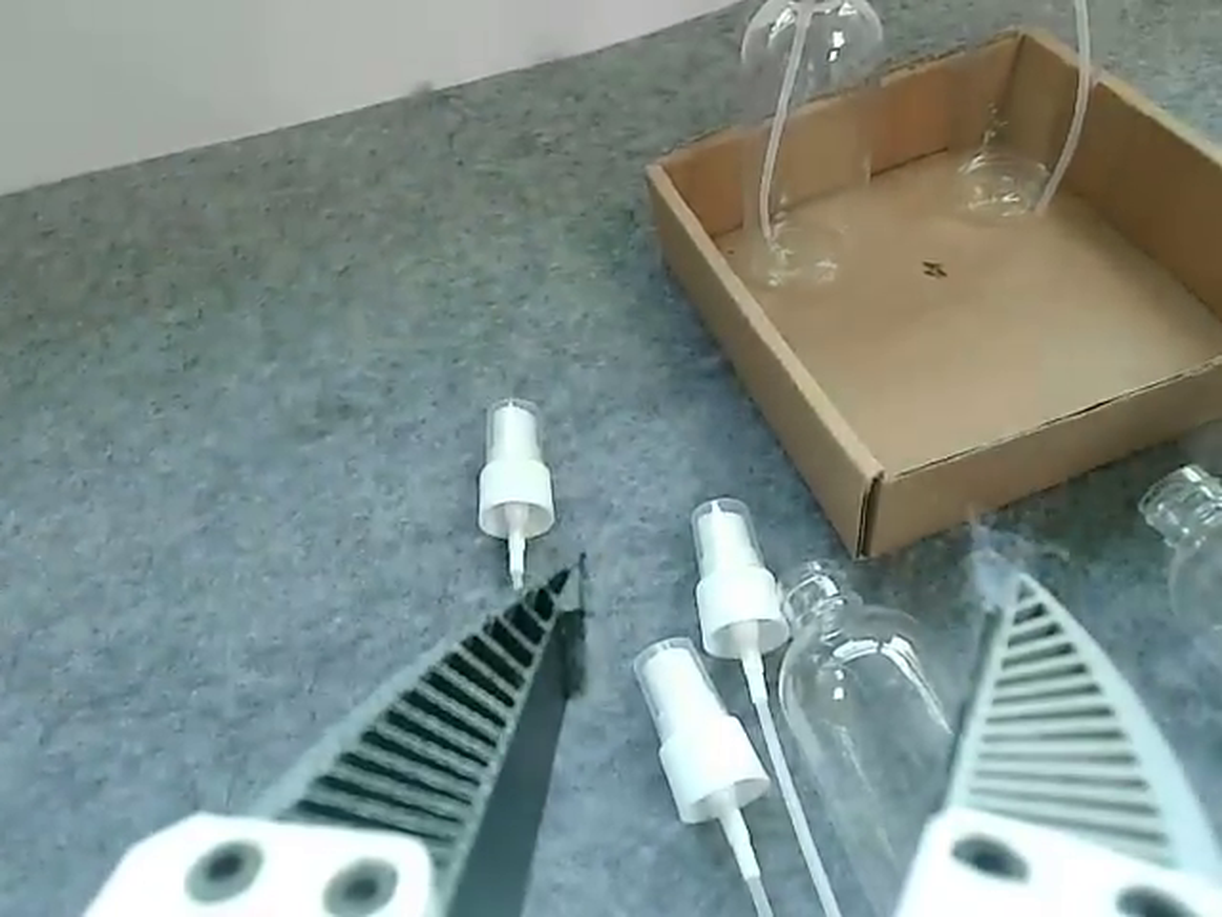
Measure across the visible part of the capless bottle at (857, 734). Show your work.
Real size ~ 3.8 cm
Opposite edges: (800, 754), (944, 706)
Size in the image = sqrt((944 - 800)**2 + (754 - 706)**2) = 152 px
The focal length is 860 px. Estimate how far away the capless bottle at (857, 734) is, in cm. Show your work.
Distance = focal length * real size / size in the image = 860 * 3.8 / 152 = 21.5 cm
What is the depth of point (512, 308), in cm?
33.1
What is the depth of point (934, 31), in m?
0.390
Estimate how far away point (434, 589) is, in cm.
26.4
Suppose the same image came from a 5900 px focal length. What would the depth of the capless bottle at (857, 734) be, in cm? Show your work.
Distance = focal length * real size / size in the image = 5900 * 3.8 / 152 = 147.5 cm
